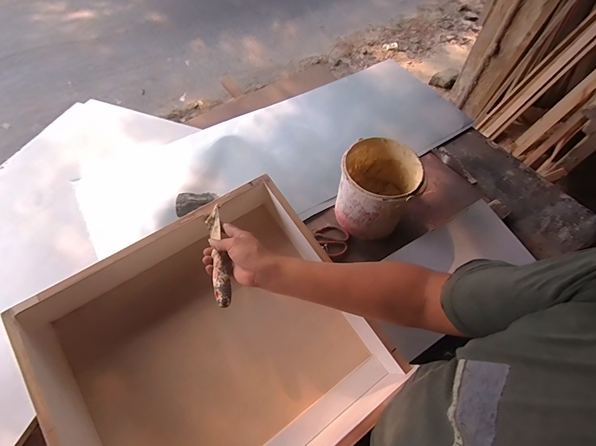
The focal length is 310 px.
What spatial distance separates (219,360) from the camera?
60.2cm

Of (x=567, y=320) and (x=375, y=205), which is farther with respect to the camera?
(x=375, y=205)

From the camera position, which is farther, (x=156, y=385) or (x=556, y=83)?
(x=556, y=83)

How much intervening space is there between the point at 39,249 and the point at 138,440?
20.45 inches

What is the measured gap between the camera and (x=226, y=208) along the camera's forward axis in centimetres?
61.0

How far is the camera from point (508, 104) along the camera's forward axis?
1.81 meters

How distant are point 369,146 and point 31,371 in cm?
78.2

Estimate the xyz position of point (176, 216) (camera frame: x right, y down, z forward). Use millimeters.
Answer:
(-302, -15, 775)

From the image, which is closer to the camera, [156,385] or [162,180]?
[156,385]

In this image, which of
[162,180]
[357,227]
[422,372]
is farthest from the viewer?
[162,180]

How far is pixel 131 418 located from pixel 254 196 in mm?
458

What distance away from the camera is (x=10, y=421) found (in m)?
0.58

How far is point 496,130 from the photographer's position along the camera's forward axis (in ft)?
6.41

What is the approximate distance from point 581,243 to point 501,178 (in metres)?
0.26

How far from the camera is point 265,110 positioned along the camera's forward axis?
1068 mm

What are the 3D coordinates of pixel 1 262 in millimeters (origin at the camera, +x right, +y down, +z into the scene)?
(-710, 94, 750)

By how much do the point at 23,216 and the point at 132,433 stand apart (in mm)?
645

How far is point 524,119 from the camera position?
6.365 ft

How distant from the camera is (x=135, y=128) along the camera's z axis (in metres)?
1.01

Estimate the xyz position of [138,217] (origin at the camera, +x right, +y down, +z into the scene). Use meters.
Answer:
(-0.412, -0.013, 0.811)

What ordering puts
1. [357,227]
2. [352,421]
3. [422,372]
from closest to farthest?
[422,372], [352,421], [357,227]

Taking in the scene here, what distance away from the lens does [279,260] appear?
490 millimetres

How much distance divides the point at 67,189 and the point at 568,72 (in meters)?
2.31
